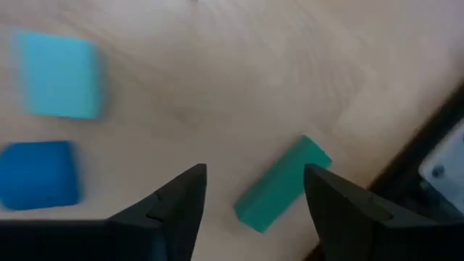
Question: If the dark blue rounded block seen at (x=40, y=174) started tipping sideways toward the green rectangular bar, which side of the dark blue rounded block seen at (x=40, y=174), right or left as the camera sees it, would need a brace?
(A) right (B) left
Answer: A

Question: If you edit the photo so the light blue square block seen at (x=61, y=75) and the green rectangular bar trade places, would the light blue square block seen at (x=61, y=75) then be on the right or left of the green rectangular bar?
(A) left (B) right
Answer: B

Question: Suppose a lens blur is added that grows stronger with distance from the camera. Which of the green rectangular bar or the light blue square block seen at (x=61, y=75) would be more blurred?
(A) the light blue square block (B) the green rectangular bar
Answer: B

Question: To get the green rectangular bar sharp after focusing on the light blue square block seen at (x=61, y=75), would the focus have to move farther out?
(A) yes (B) no
Answer: A

Question: In standard image coordinates, where y grows downward, which of the green rectangular bar or the light blue square block seen at (x=61, y=75) has the smaller y value?
(A) the green rectangular bar (B) the light blue square block
Answer: B

